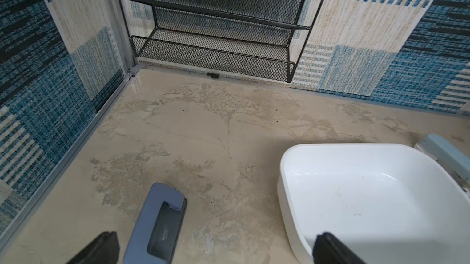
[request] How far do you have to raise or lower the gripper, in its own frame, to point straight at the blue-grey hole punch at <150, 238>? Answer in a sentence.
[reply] The up/down move of the end effector in its own frame that lines it up with the blue-grey hole punch at <150, 238> is 136 mm down.
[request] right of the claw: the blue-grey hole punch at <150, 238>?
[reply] no
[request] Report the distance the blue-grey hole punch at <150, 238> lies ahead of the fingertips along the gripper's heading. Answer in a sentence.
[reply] The approach-axis offset between the TCP and the blue-grey hole punch at <150, 238> is 99 mm.
